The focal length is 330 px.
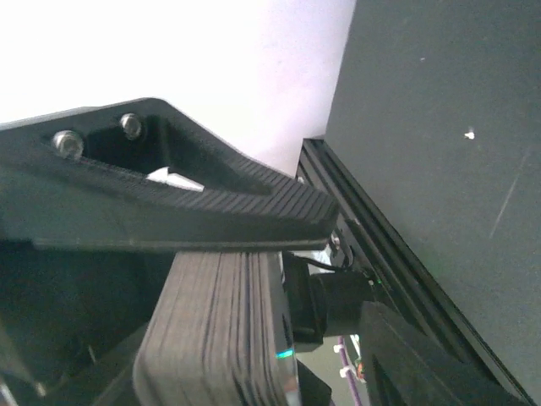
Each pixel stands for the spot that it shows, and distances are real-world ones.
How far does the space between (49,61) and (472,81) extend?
0.494 m

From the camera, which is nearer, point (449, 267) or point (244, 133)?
point (449, 267)

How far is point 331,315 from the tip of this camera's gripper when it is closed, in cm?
22.1

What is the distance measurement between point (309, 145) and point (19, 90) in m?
0.426

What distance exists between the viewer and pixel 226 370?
65mm

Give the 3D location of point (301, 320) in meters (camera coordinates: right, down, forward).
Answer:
(0.031, 0.104, 0.295)

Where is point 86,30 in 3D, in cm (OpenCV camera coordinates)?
(-23.4, -22.5, 42.5)

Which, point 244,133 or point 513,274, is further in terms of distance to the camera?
point 244,133

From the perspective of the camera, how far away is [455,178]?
244 mm

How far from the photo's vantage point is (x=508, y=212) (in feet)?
0.662

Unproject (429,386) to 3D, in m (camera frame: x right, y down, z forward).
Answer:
(0.028, 0.031, 0.056)

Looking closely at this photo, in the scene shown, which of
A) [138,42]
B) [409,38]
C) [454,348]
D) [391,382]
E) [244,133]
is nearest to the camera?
[391,382]

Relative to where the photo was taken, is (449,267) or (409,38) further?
(409,38)

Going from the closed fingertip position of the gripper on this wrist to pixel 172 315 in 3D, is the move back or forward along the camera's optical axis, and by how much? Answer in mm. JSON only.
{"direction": "back", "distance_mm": 24}

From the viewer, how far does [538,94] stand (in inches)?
7.25

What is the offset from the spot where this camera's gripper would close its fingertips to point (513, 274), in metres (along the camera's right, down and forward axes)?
(0.146, 0.009, 0.102)

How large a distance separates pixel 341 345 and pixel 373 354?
0.349m

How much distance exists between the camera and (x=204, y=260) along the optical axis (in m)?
0.087

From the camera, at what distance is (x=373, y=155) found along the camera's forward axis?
357 mm

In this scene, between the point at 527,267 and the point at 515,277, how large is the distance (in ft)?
0.034

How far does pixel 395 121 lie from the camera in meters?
0.317

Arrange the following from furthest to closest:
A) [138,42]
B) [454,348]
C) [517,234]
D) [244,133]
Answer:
[244,133], [138,42], [454,348], [517,234]

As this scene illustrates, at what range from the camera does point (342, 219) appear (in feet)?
1.322

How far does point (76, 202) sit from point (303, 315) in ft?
0.820

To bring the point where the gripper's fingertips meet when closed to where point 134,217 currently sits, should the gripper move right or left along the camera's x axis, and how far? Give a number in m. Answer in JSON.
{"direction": "left", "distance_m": 0.036}

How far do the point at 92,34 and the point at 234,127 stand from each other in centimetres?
22.9

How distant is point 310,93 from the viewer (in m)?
0.528
